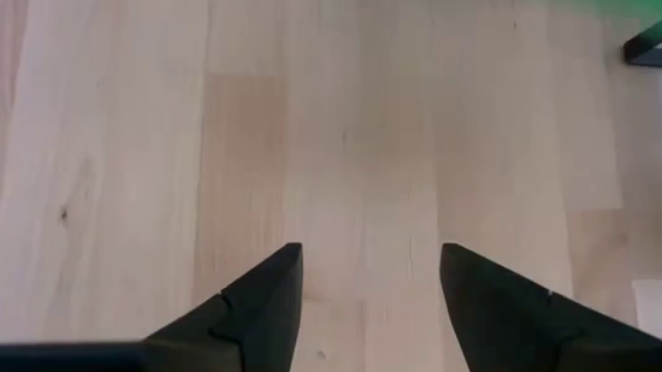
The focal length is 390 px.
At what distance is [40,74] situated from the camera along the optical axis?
0.214 metres

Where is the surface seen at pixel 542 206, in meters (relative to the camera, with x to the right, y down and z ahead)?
(0.140, 0.014, 0.253)

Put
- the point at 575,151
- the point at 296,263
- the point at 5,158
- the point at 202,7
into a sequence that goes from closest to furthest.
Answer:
the point at 296,263
the point at 5,158
the point at 202,7
the point at 575,151

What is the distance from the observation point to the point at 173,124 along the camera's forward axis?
8.70 inches

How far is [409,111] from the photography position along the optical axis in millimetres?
249

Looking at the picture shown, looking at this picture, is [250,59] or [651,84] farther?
[651,84]

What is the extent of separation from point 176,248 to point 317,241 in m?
0.076

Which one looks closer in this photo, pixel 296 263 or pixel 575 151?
pixel 296 263

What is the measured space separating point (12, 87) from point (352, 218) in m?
0.195

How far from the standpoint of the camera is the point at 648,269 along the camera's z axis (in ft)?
0.851

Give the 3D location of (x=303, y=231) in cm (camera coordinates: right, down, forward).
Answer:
(-1.5, 2.6, 22.3)

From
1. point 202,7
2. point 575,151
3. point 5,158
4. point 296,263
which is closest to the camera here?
point 296,263

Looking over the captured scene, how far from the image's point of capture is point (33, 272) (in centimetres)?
19.5

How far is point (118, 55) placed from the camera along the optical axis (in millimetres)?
223

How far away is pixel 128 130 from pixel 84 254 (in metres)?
0.069

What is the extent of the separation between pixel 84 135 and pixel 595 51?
0.344 meters

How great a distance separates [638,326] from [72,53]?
386 mm

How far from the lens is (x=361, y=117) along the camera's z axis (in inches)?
9.52

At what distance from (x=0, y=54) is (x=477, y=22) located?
28.7 cm

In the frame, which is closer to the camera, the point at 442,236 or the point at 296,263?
the point at 296,263

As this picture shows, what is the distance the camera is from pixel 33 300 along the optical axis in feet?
0.634

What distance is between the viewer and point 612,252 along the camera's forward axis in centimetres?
25.7

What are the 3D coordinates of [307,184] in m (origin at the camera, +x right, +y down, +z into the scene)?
(-0.013, -0.001, 0.228)
